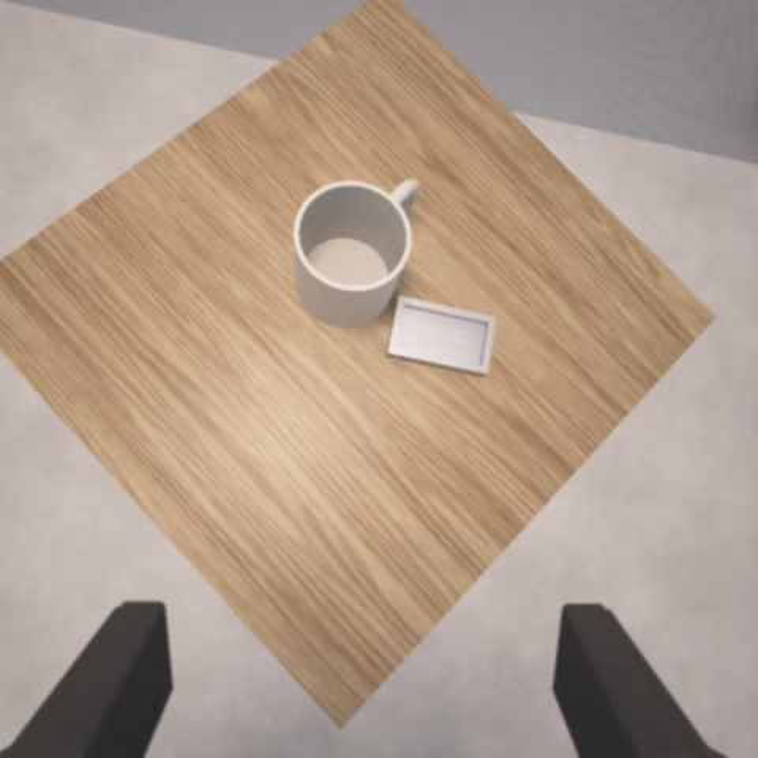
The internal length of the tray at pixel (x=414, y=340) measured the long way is 66 mm.
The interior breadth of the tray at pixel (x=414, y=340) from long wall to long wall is 35 mm.
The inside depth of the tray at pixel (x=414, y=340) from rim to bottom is 8 mm.
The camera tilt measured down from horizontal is 76 deg.
